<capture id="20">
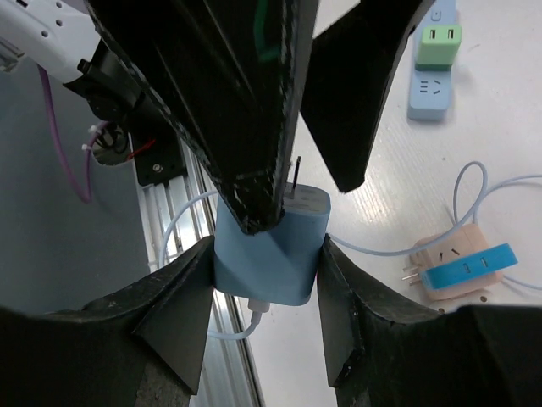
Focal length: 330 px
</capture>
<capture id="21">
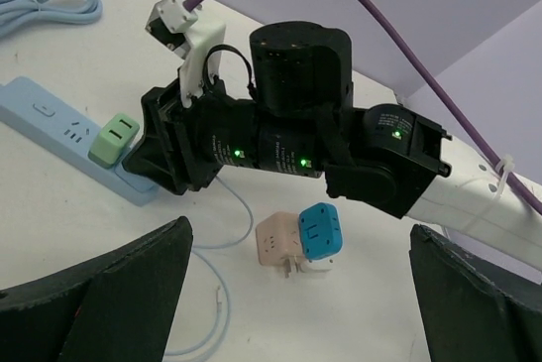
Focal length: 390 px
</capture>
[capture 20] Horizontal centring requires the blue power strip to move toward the left.
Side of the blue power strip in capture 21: left.
